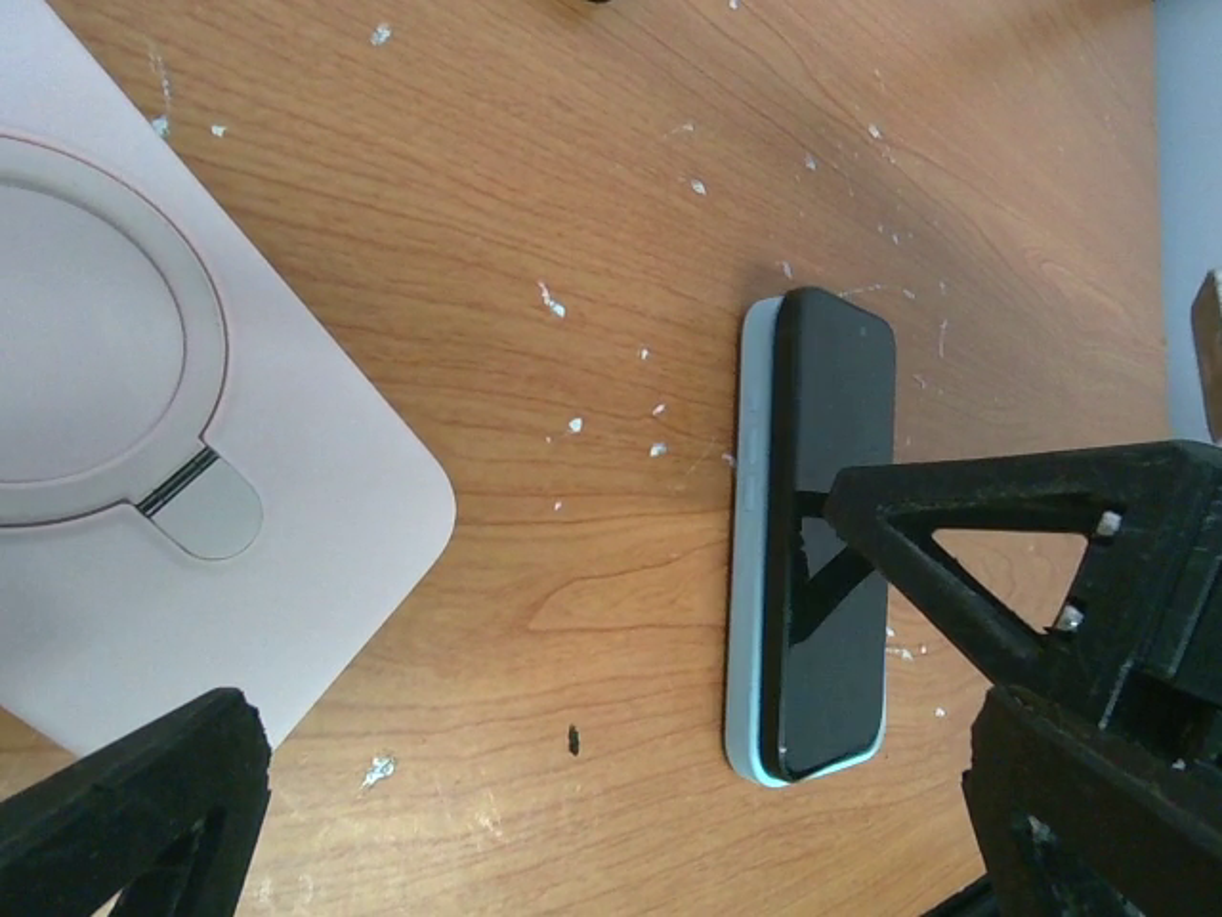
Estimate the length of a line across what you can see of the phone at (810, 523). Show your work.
Physical size ≈ 14.7 cm
Opposite edges: (803, 777), (818, 288)
Apparent size = sqrt((818 - 803)^2 + (777 - 288)^2) = 489 px
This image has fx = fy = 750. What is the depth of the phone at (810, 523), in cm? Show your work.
Depth = focal length * physical size / apparent size = 750 * 14.7 / 489 = 22.5 cm
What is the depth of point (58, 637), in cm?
10.8
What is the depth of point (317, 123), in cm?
15.0
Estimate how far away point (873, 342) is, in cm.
25.2
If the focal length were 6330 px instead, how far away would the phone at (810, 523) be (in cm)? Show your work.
Depth = focal length * physical size / apparent size = 6330 * 14.7 / 489 = 190.3 cm
